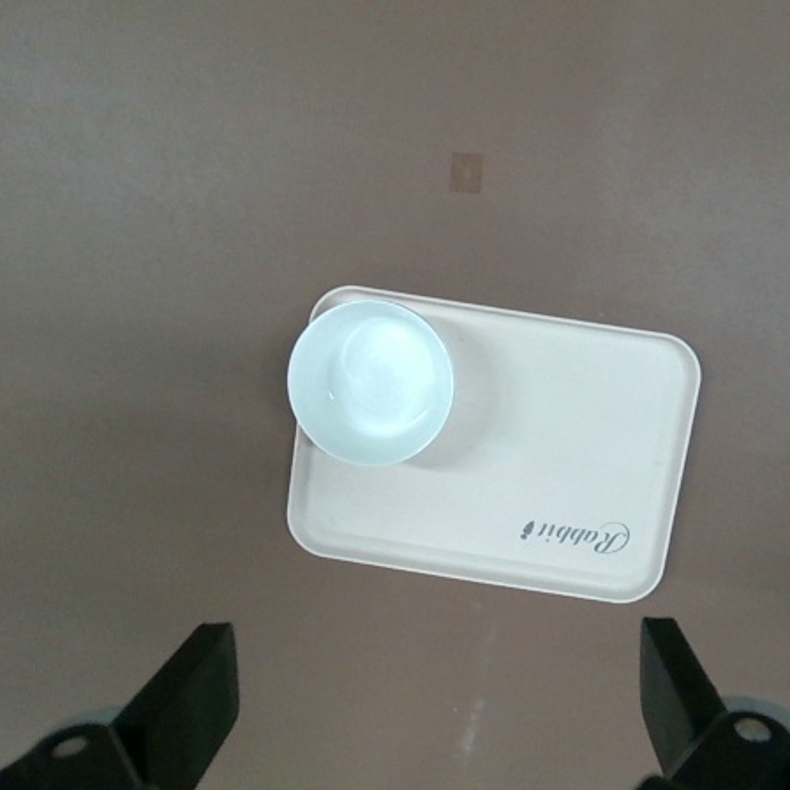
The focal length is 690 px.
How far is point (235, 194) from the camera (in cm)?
52.8
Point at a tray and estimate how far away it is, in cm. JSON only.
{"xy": [544, 489], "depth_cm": 54.8}
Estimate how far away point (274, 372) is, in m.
0.544
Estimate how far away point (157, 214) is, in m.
0.531
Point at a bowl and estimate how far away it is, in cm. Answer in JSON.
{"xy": [371, 365], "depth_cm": 52.4}
